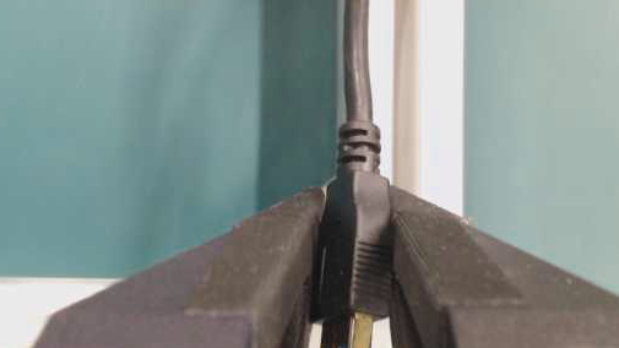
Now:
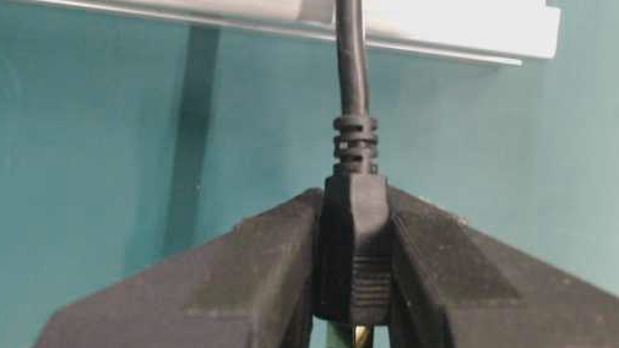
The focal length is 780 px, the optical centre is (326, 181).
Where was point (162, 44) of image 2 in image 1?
out of view
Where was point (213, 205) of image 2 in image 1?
out of view
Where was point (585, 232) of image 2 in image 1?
out of view
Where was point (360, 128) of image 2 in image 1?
moved
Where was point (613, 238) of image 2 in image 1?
out of view
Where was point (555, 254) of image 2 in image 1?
out of view
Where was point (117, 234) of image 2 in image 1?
out of view
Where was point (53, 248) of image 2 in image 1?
out of view
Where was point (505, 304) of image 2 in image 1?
on the gripper
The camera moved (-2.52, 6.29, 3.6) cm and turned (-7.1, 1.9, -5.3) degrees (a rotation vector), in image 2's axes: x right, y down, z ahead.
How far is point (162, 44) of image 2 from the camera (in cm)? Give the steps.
Same point in image 1: out of view, so can't triangulate
Depth ≈ 18.1 cm
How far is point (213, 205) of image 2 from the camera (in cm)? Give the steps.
Same point in image 1: out of view, so can't triangulate
Depth ≈ 18.6 cm
